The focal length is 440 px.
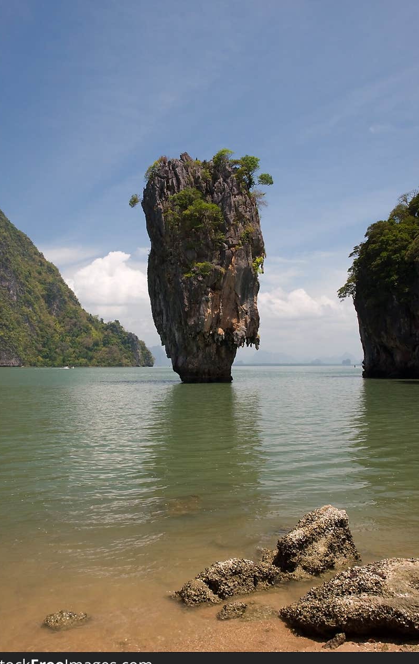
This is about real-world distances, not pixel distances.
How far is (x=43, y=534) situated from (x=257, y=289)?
38.4m

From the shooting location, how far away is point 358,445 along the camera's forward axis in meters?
12.0

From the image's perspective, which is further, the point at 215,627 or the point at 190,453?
the point at 190,453

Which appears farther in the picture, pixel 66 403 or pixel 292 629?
pixel 66 403

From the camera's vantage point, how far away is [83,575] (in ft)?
15.7

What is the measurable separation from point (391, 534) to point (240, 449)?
601cm

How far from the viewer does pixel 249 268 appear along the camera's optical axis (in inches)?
1612

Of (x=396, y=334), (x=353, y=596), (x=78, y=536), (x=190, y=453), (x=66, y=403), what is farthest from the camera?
(x=396, y=334)

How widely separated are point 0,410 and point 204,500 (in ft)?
51.4

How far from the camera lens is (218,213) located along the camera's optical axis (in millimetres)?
39555

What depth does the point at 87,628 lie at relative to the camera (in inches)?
149

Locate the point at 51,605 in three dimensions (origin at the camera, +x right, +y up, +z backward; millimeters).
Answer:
(-1486, -2567, -4191)

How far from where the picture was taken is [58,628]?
3.77 meters

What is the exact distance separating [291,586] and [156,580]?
140cm

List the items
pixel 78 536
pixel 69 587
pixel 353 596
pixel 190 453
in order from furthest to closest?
pixel 190 453 > pixel 78 536 > pixel 69 587 > pixel 353 596

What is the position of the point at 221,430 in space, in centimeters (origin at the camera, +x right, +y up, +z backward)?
(41, -330, -1479)

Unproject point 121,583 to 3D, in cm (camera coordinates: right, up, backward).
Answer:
(-91, -260, -461)

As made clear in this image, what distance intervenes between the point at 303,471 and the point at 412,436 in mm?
5763

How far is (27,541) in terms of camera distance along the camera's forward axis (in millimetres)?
5770

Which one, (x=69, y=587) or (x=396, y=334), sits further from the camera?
(x=396, y=334)

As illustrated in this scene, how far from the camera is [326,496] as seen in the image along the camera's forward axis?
7.46 m

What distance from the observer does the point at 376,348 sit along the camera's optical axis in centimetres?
4874

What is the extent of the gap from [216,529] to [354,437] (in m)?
8.31
